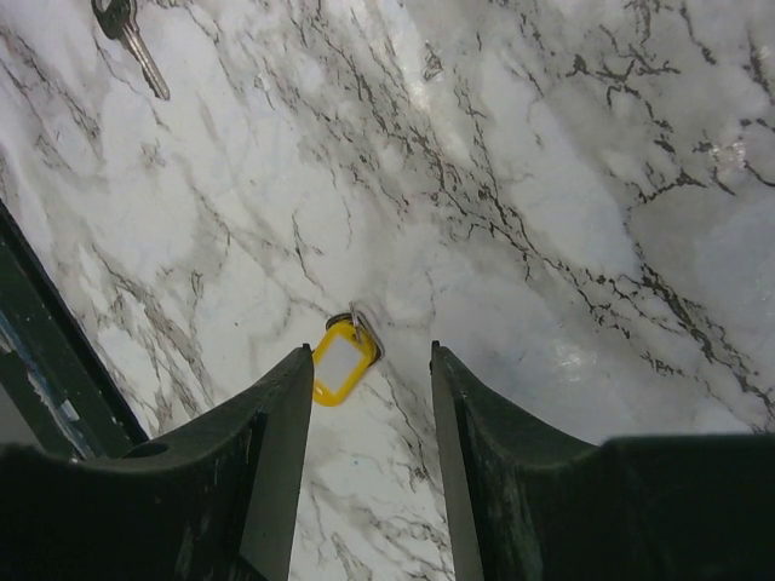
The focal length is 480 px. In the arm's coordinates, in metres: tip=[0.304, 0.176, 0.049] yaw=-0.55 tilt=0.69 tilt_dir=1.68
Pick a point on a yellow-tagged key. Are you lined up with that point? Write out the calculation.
Yellow-tagged key: at (348, 350)
Where the gripper would land if it went straight down: (417, 316)
Offset right in the image ≈ -0.030 m
Offset up in the image ≈ -0.020 m
Image right, in the arm's axes = (cos(yaw), sin(yaw)) = (cos(-0.55), sin(-0.55)) = (0.853, -0.523)
Image up, in the arm's axes = (-sin(yaw), cos(yaw)) = (0.523, 0.853)
Move = offset right · image right + offset up · image up = -0.030 · (0.853, -0.523) + (-0.020) · (0.523, 0.853) = (-0.036, -0.001) m
New position = tip + move = (0.304, 0.176) + (-0.036, -0.001) = (0.268, 0.175) m
Length of the move = √((-0.036)² + (-0.001)²) = 0.036 m
Lined up (within 0.02 m)? 0.036 ≥ 0.02, so no
